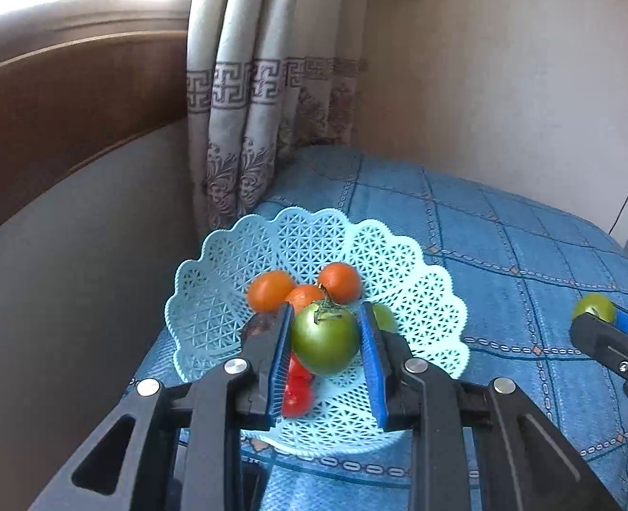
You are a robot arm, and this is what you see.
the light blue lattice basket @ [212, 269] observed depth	23.1 centimetres
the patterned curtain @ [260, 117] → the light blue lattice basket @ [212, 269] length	16.3 centimetres
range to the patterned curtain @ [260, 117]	27.7 centimetres
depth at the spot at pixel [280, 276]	24.0 centimetres
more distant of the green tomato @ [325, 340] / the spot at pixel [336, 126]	The spot at pixel [336, 126]
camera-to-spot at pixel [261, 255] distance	26.9 centimetres
